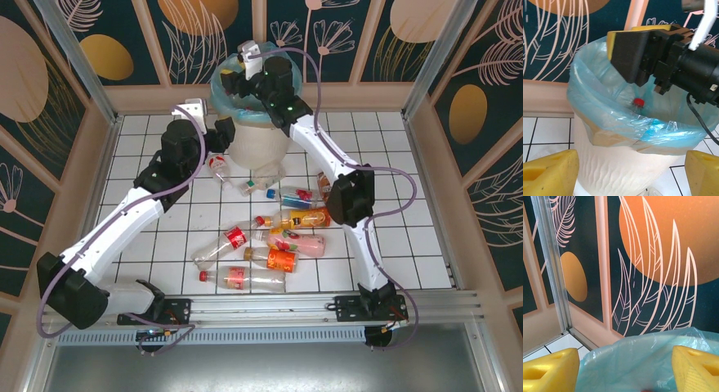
- I'd like to know the distance between the bin at 622,163 and the red-capped bottle at 639,102.
- 227 mm
- Which is the more distant of the point at 525,129 and the bin at 622,163?
- The point at 525,129
- What is the depth value of the red-capped bottle at 639,102?
- 445 mm
- Depth to the point at 713,54, please.
- 159 mm
- Which is farther out, the point at 658,126 or the point at 666,41?
- The point at 658,126
- the point at 605,154 or the point at 553,60 nearer to camera
- The point at 605,154
- What's the distance from my viewpoint to the point at 549,129?
- 498 mm
